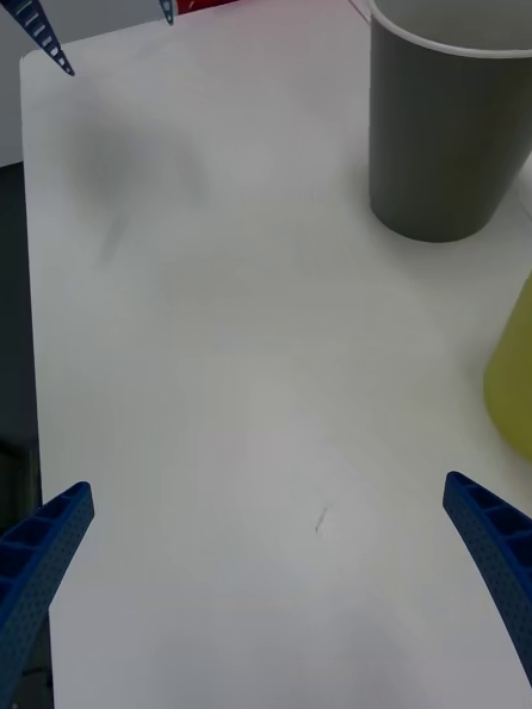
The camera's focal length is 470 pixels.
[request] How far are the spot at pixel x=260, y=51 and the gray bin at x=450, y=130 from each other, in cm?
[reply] 50.6
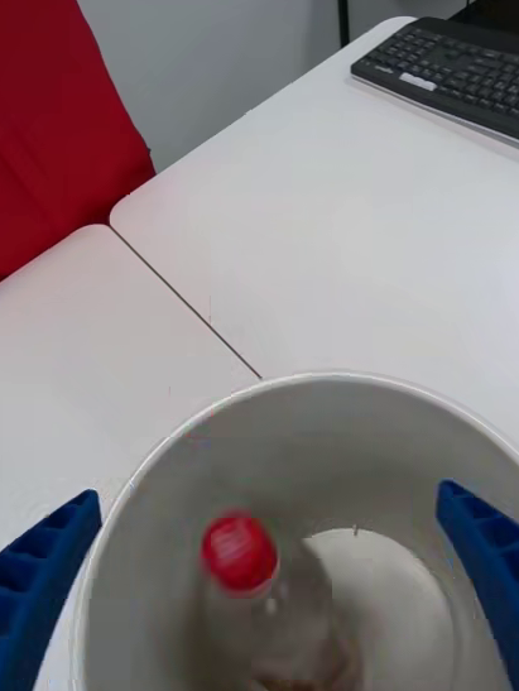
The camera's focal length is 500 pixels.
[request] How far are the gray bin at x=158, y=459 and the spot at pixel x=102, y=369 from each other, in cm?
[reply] 33.7
